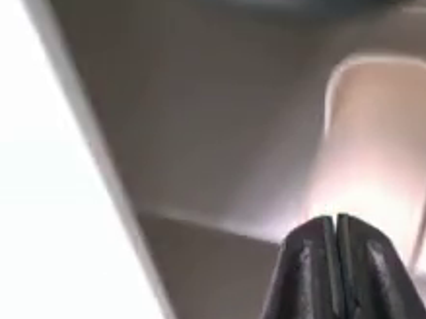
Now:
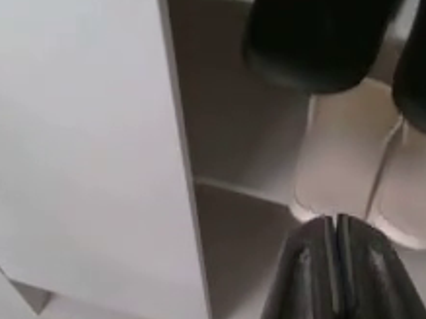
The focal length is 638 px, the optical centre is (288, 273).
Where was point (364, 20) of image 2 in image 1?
out of view
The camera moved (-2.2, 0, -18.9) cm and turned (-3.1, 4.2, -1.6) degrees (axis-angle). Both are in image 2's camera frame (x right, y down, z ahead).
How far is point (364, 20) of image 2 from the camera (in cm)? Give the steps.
Match in image 1: out of view, so can't triangulate
Estimated depth ≈ 39.6 cm
